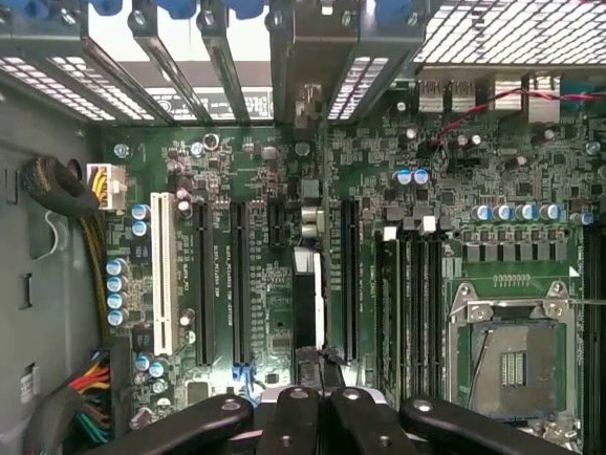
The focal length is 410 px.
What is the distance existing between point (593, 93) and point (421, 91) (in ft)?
0.34

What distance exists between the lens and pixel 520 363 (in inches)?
9.43

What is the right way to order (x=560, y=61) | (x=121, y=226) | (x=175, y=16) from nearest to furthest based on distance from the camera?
(x=175, y=16), (x=560, y=61), (x=121, y=226)

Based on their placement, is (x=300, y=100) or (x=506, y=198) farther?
(x=506, y=198)

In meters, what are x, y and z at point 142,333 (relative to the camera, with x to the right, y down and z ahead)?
(-0.089, 0.059, 0.225)

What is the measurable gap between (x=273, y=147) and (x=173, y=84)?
0.07 meters

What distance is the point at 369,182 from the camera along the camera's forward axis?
23.5 centimetres

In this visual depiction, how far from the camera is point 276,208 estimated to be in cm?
23.1

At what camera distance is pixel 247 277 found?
0.23 metres

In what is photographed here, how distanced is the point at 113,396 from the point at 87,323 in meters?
0.04

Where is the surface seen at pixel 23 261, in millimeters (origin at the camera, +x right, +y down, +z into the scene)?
(-115, 14, 167)

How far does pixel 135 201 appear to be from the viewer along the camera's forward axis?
0.23 metres

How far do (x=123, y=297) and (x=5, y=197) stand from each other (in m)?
0.08

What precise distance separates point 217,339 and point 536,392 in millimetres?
188

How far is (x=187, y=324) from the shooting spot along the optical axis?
0.22 m

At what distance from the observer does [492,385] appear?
23.8 cm

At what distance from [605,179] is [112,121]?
11.04 inches

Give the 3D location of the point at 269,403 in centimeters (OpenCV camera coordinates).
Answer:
(-0.9, 4.6, 10.7)

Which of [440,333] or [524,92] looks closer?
[524,92]

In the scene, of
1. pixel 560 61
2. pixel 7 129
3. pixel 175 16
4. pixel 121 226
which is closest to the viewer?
pixel 175 16

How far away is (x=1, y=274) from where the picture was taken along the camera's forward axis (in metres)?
0.15

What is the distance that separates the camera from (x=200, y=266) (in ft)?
0.75

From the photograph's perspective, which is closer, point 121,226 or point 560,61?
point 560,61
